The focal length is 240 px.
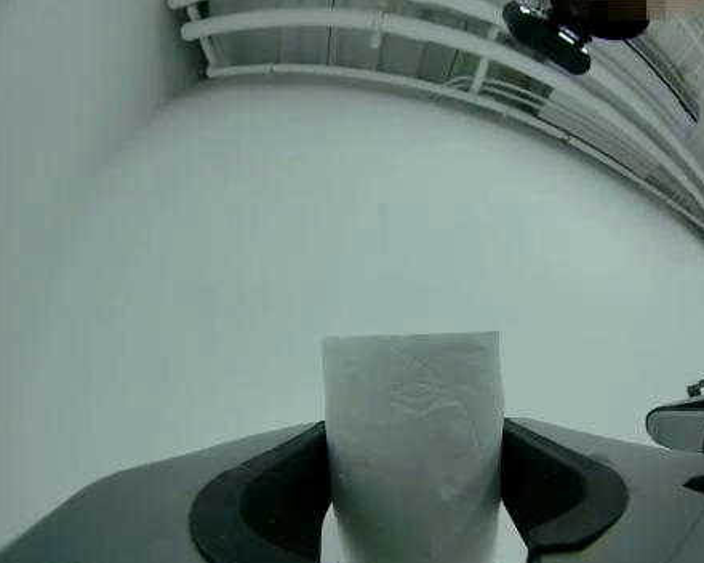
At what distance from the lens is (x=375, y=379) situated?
0.088 m

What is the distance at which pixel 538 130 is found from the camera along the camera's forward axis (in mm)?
935

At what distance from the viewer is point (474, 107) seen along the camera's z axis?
960mm

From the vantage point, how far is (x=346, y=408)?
91mm

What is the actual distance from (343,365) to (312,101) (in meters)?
1.126

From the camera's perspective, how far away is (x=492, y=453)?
0.075 m

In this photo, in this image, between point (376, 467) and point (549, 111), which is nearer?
point (376, 467)

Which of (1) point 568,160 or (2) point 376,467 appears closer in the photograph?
(2) point 376,467

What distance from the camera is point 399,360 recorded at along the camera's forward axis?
0.287ft

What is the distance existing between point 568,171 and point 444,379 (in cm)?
137.2

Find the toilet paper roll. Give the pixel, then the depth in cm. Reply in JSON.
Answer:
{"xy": [413, 472], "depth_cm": 7.8}

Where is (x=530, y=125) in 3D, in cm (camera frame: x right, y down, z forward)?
(86.6, -84.7, 92.9)

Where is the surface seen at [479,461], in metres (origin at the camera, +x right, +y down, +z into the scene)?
(0.049, 0.075, 0.074)

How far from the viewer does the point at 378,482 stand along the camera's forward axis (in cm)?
8.1

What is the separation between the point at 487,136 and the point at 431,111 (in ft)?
0.889

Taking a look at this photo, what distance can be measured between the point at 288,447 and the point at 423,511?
63mm

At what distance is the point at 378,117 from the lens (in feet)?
2.848
